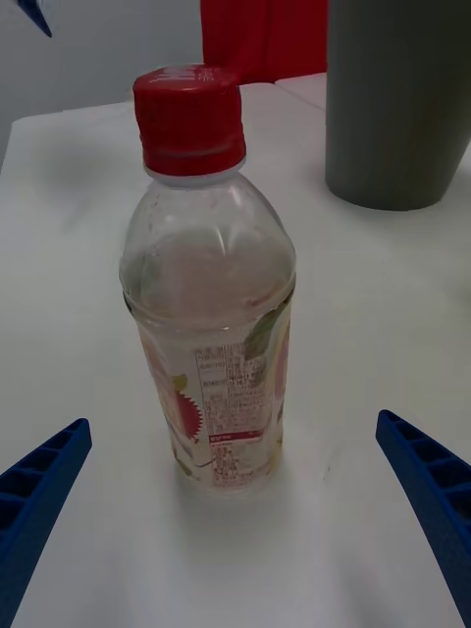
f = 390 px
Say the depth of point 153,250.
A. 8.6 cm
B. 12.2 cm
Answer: B
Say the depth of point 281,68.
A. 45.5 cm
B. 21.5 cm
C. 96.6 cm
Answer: C
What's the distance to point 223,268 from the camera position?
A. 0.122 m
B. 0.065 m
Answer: A
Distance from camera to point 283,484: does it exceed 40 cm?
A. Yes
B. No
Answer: B
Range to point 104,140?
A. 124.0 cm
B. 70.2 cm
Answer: B
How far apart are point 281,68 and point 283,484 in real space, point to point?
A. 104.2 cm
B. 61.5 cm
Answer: A
